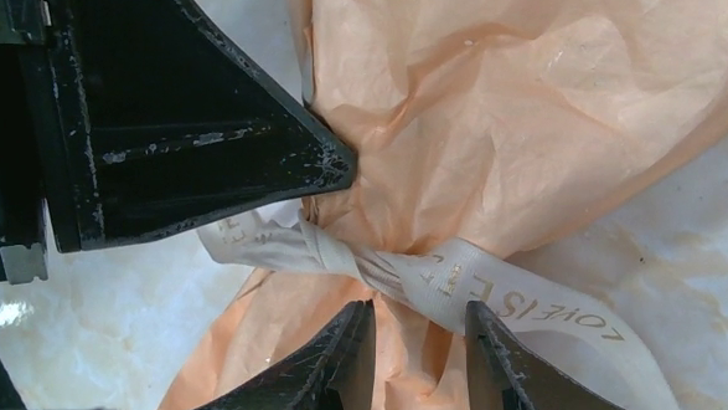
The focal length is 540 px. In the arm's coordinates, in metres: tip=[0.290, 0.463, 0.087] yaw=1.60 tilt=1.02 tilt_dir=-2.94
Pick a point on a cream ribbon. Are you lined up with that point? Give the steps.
Cream ribbon: pixel (559, 321)
Spot straight below the gripper: (421, 312)
Offset right in the image ≈ 0.039 m
Offset up in the image ≈ -0.002 m
Image right, in the arm's axes = (cos(yaw), sin(yaw)) = (cos(1.60), sin(1.60)) = (-0.029, 1.000)
Image up, in the arm's axes = (-sin(yaw), cos(yaw)) = (-1.000, -0.029)
Move = offset right × image right + offset up × image up = 0.039 × (-0.029, 1.000) + (-0.002) × (-1.000, -0.029) = (0.001, 0.039) m
New position = tip + move = (0.290, 0.463) + (0.001, 0.039) = (0.291, 0.502) m
Length of the move = √(0.001² + 0.039²) = 0.039 m
Lined up (within 0.02 m)? 0.039 ≥ 0.02, so no
